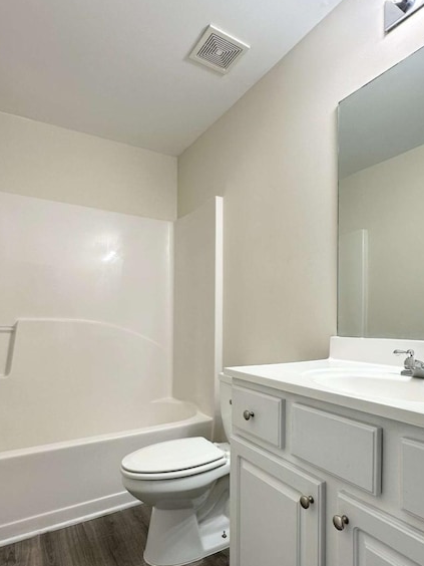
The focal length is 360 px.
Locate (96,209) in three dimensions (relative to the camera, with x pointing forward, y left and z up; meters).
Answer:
(2.72, 0.79, 0.50)

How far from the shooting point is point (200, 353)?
2420mm

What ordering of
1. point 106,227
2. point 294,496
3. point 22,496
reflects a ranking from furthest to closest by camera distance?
1. point 106,227
2. point 22,496
3. point 294,496

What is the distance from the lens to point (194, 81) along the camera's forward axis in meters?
2.12

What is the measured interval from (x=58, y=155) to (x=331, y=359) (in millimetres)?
2258

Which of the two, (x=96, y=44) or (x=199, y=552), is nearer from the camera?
(x=199, y=552)

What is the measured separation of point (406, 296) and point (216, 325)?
4.11 ft

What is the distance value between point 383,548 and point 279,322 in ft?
3.86

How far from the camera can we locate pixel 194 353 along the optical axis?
2509 millimetres

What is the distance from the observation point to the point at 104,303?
2.69 meters

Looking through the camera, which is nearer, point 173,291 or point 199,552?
point 199,552

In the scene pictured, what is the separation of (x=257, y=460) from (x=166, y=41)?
1.86 meters

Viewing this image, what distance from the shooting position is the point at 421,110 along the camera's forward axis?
1.23 m

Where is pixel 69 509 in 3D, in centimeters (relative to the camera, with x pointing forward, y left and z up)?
(182, 72, -116)

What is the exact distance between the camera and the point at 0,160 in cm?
248

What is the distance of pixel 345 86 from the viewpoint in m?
1.51

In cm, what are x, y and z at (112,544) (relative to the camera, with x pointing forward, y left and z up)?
(161, 45, -121)

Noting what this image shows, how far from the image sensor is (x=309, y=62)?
171cm

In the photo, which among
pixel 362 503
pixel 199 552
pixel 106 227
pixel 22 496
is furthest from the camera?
pixel 106 227

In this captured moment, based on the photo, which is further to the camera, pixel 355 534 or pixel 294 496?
pixel 294 496

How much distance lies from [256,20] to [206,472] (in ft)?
6.35

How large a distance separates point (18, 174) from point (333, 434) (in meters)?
2.51

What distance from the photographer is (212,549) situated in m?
1.50
